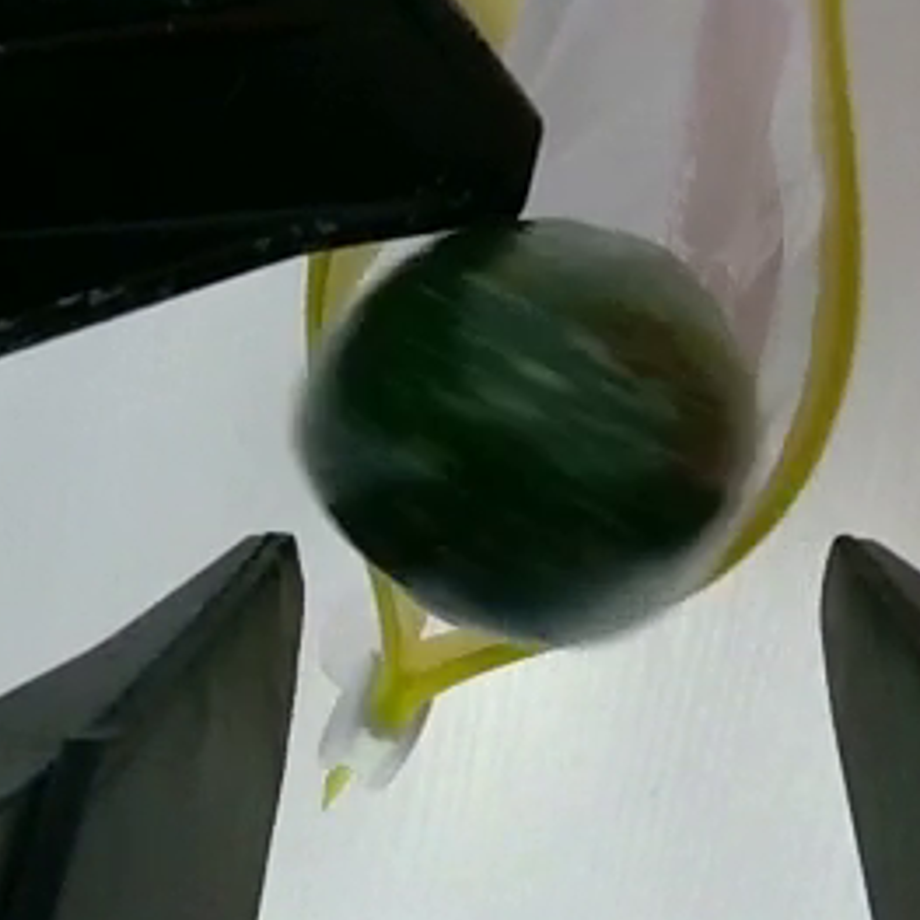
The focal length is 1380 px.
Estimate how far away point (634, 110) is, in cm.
27.9
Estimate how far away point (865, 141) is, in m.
0.27
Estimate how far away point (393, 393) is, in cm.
13.7
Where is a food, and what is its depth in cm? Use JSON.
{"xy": [533, 425], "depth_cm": 13.4}
